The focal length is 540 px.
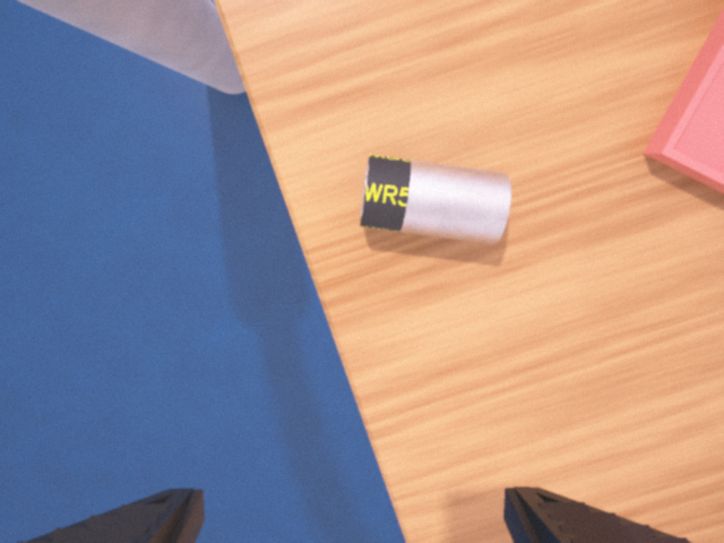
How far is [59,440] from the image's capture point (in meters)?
1.003

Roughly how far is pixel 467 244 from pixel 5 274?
3.208ft

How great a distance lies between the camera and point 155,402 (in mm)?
989

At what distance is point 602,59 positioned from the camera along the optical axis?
19.7 cm

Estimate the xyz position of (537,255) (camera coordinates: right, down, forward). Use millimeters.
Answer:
(70, -7, 213)

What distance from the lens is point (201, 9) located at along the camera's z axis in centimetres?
52.8

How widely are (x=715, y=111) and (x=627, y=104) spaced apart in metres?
0.032

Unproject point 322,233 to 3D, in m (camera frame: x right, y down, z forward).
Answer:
(-0.015, -0.015, 0.210)

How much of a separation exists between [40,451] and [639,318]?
1.114m

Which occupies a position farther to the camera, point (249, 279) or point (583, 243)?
point (249, 279)

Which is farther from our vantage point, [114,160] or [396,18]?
[114,160]

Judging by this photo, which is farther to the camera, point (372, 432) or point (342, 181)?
point (372, 432)

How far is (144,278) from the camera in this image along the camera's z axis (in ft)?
3.073

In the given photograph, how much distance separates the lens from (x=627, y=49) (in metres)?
0.196

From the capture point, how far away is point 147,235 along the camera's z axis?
36.21 inches

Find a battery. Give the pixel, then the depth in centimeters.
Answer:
[434,199], 18.2 centimeters

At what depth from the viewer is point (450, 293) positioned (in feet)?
0.708

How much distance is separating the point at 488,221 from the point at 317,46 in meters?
0.088
